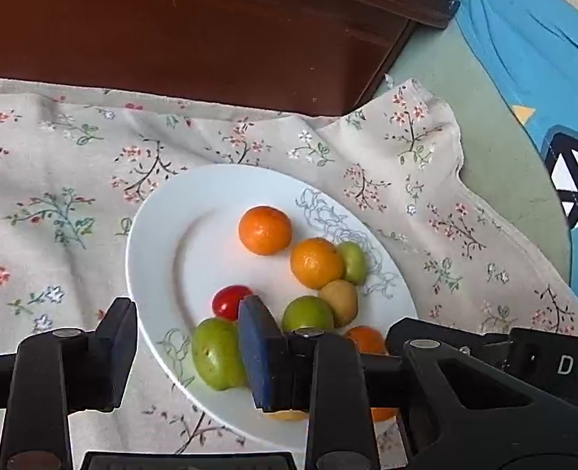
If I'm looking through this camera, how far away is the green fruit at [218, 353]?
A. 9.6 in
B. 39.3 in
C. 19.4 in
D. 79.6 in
A
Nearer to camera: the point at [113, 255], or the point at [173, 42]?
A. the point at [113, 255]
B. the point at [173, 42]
A
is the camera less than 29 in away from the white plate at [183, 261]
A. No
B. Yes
B
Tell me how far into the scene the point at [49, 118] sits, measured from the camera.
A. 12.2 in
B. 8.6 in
A
